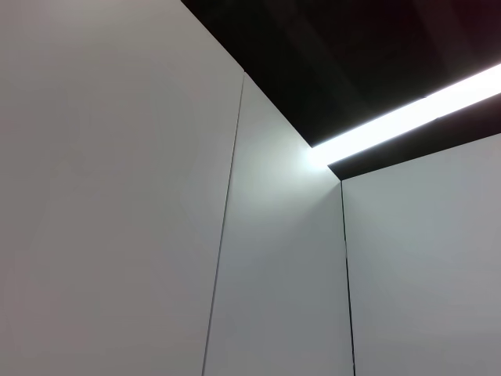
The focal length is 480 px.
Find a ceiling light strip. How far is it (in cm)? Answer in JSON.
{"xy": [407, 117], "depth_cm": 278.0}
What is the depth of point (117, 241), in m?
0.51
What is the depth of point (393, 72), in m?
2.86
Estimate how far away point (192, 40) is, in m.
0.78
